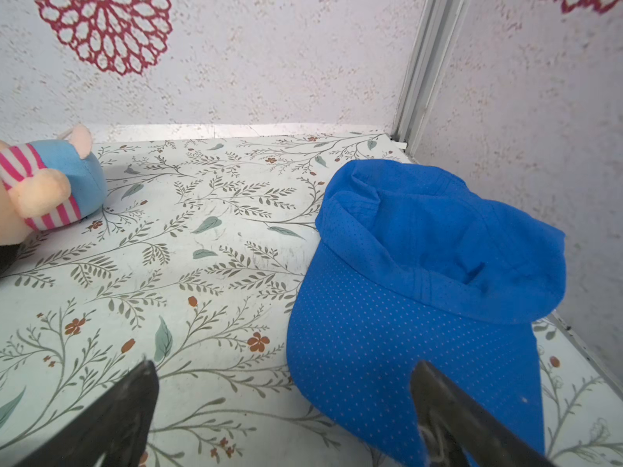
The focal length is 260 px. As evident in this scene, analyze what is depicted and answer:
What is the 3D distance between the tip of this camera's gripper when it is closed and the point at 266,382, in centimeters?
9.1

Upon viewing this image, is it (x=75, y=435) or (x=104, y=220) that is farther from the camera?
(x=104, y=220)

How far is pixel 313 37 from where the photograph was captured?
15.83 inches

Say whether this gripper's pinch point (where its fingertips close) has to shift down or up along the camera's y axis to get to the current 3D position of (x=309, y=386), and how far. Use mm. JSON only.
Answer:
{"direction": "down", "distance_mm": 33}

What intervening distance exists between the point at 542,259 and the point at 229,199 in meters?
0.29

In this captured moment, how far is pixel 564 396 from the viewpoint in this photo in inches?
7.41

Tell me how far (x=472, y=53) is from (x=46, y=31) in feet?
1.91

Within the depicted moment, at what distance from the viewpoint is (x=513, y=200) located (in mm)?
331

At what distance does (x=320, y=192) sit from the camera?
32.8cm

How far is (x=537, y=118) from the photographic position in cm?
29.8

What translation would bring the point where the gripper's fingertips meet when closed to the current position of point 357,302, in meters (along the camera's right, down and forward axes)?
(0.040, -0.004, 0.090)

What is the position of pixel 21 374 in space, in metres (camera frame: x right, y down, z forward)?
(-0.193, 0.087, 0.156)

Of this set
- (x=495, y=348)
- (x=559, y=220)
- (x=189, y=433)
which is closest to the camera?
(x=189, y=433)

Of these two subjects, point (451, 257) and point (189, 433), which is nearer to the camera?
point (189, 433)

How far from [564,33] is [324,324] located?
0.34 meters

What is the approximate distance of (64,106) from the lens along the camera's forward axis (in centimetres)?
37.5

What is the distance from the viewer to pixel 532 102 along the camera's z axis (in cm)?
30.2

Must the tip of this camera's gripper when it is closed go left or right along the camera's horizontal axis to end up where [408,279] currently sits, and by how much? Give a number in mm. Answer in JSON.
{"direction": "right", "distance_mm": 75}

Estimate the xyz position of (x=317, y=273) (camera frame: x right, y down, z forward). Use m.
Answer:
(0.004, 0.031, 0.223)

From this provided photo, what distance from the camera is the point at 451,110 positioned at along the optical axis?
16.30 inches

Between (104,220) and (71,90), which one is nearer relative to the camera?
(104,220)

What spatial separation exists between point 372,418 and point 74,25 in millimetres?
538

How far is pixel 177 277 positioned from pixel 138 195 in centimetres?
13.8

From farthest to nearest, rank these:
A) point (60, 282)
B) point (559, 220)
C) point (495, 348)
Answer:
point (559, 220)
point (60, 282)
point (495, 348)

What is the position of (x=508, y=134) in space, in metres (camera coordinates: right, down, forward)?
(0.229, -0.110, 0.331)

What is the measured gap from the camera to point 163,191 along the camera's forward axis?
0.30 metres

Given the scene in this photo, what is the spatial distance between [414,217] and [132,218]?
0.28 m
